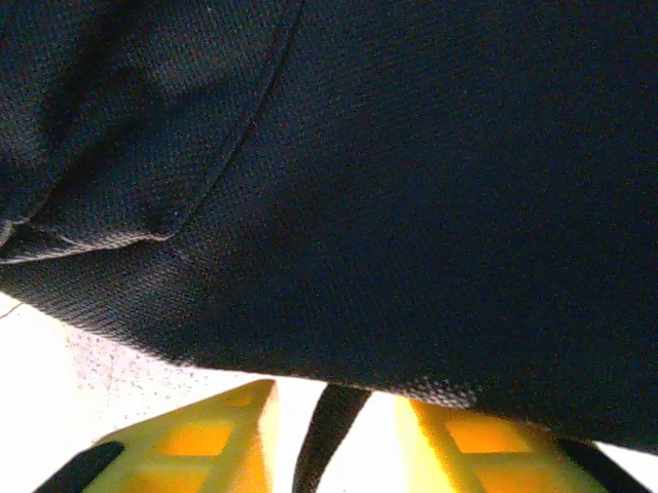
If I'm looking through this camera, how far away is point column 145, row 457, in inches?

2.4 in

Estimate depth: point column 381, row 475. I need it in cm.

19.2 cm

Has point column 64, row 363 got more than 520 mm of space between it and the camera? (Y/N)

N

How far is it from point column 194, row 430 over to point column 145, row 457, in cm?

1.2 cm

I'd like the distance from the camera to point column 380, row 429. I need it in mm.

190 mm

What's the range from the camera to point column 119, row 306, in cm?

8.8 cm

